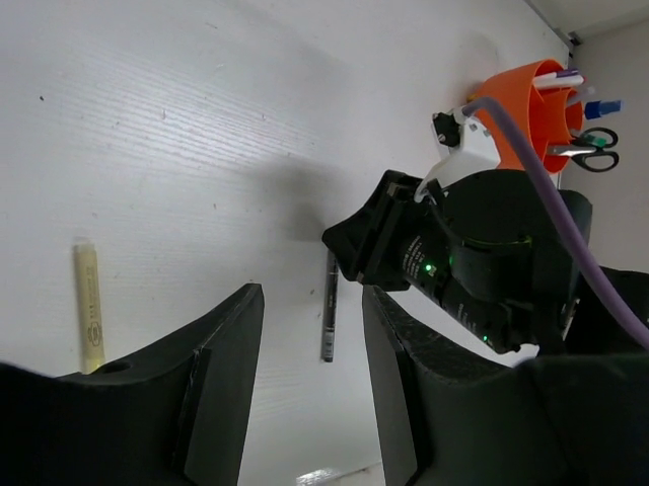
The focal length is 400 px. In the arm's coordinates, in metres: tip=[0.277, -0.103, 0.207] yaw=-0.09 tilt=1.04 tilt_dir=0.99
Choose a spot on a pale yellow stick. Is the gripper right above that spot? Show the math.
Pale yellow stick: at (84, 252)
Going straight down, the gripper lands at: (158, 266)
Offset right in the picture ≈ -0.050 m
Offset up in the picture ≈ 0.012 m
Picture right, in the arm's axes = (cos(yaw), sin(yaw)) = (cos(-0.09), sin(-0.09)) = (0.996, -0.090)
Picture up, in the arm's axes = (-sin(yaw), cos(yaw)) = (0.090, 0.996)
Move = offset right × picture right + offset up × picture up = -0.050 × (0.996, -0.090) + 0.012 × (0.090, 0.996) = (-0.049, 0.016) m
Target = tip + move = (0.277, -0.103) + (-0.049, 0.016) = (0.228, -0.087) m
Length of the move = √((-0.049)² + 0.016²) = 0.052 m
Lined up (within 0.02 m)? 0.052 ≥ 0.02, so no
